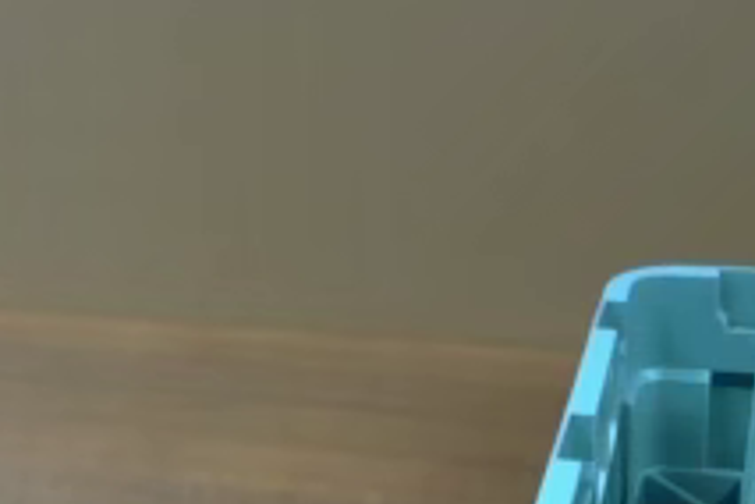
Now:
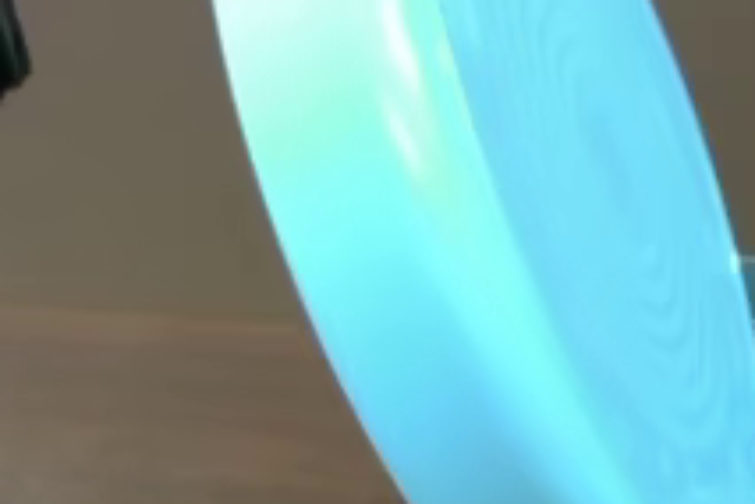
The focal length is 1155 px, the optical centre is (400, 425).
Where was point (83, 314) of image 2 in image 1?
[94, 321]
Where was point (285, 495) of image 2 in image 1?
[295, 503]
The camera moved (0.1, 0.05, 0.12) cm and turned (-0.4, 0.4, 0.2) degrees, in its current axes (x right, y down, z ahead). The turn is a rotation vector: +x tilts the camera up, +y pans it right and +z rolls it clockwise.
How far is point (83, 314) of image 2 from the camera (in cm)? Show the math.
Same point in image 1: (94, 321)
Lens distortion: small
Without the rotation = (94, 321) rotated by (0.4, -0.4, -0.2) degrees = (85, 314)
Parallax in x = 85 - 83 = 2 px, too small to triangulate
Depth by eye ≈ 69.4 cm
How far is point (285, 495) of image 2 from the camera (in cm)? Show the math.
Same point in image 1: (295, 503)
Lens distortion: small
Without the rotation = (295, 503) rotated by (0.4, -0.4, -0.2) degrees = (287, 495)
Parallax in x = 287 - 285 = 2 px, too small to triangulate
Depth by eye ≈ 50.2 cm
